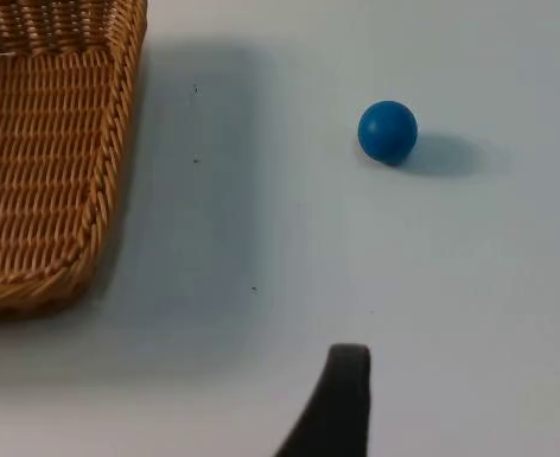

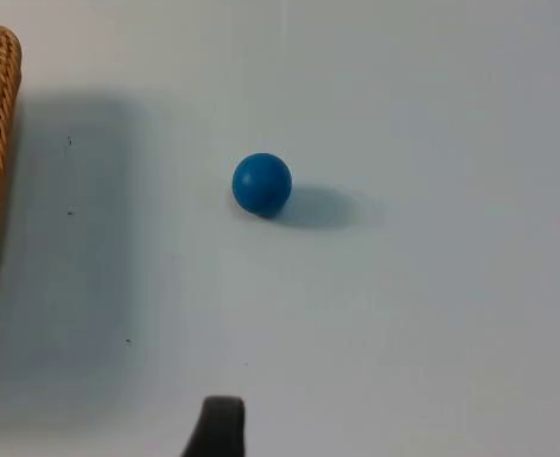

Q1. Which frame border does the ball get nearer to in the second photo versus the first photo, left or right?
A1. Left

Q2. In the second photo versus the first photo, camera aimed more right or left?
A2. Right

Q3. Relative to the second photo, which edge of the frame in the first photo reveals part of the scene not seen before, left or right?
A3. Left

